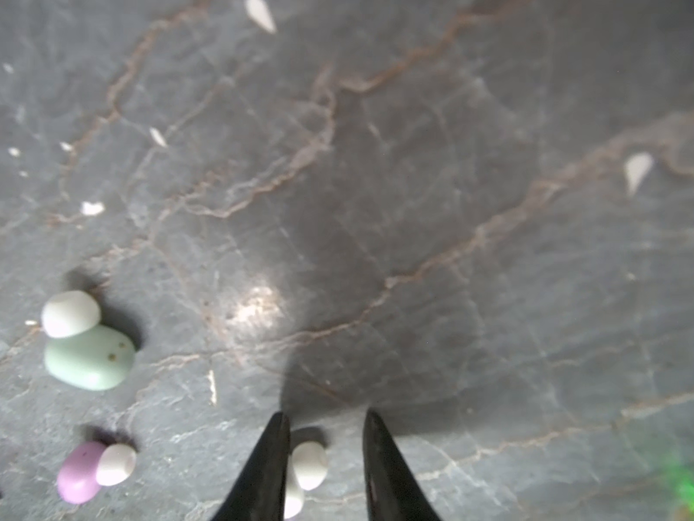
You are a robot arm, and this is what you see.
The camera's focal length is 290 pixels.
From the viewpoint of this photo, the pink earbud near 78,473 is 96 millimeters away.
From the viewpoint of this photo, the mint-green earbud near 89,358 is 74 millimeters away.
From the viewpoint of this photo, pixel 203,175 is 65 millimeters away.
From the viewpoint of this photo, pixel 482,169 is 64 millimeters away.
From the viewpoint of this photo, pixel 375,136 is 61 millimeters away.
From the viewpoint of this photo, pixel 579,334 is 79 millimeters away.
